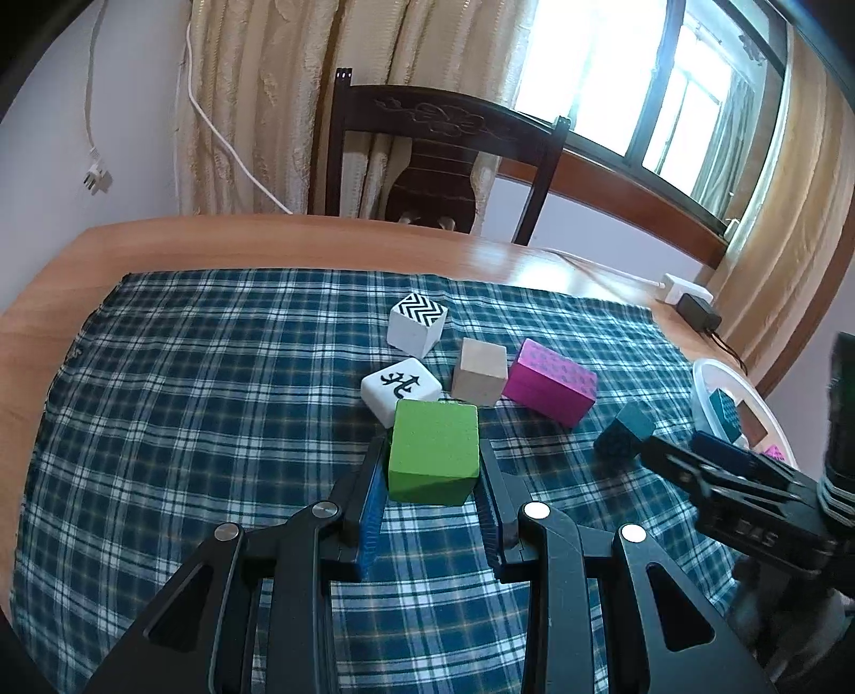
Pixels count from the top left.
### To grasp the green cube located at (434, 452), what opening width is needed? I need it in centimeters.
3 cm or so.

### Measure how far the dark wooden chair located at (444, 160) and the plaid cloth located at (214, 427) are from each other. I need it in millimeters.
roughly 521 mm

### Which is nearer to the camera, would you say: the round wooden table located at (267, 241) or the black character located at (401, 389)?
The closer one is the black character.

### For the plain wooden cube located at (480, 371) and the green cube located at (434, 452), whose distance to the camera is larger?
My answer is the plain wooden cube.

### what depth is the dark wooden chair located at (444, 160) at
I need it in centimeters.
Its depth is about 48 cm.

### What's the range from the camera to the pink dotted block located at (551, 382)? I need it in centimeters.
20 cm or so.

